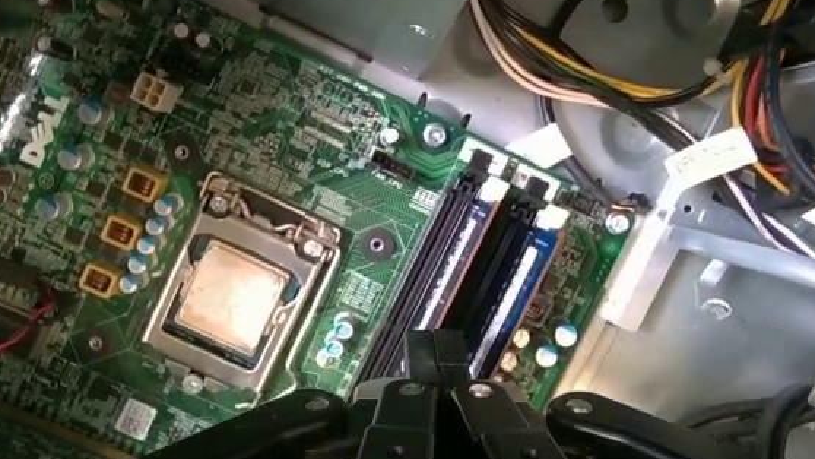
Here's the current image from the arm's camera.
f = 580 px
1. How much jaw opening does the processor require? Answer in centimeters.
3.1
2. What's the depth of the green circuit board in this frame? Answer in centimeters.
20.1
